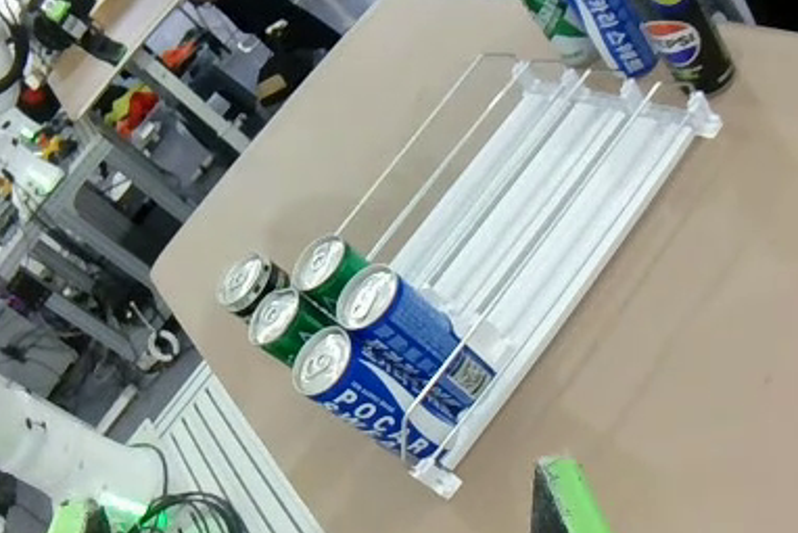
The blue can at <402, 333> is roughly 56 millimeters across.
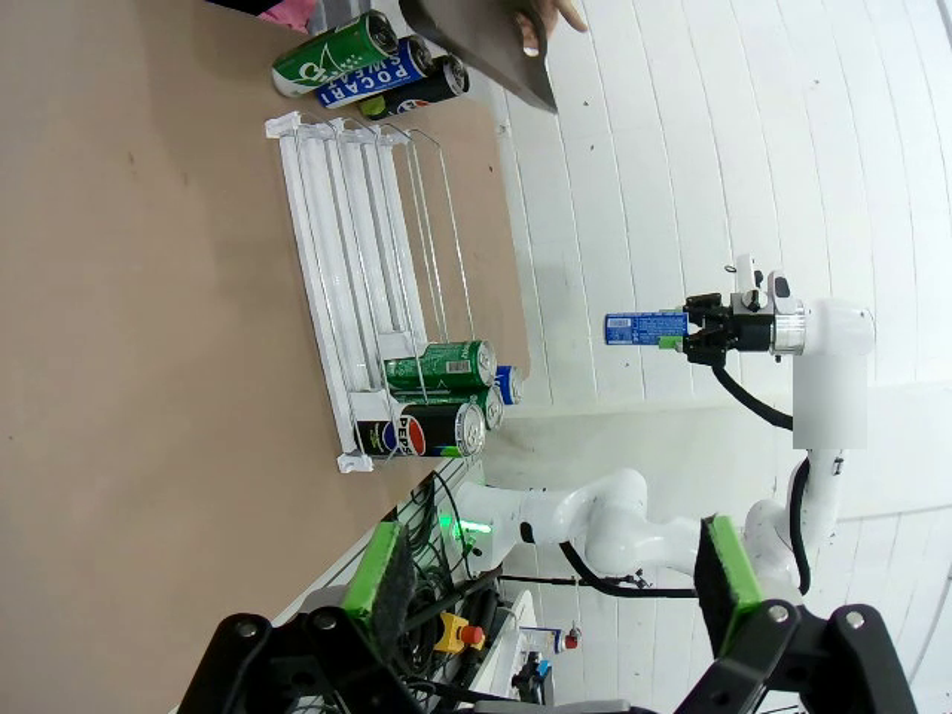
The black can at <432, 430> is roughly 53 millimeters across.
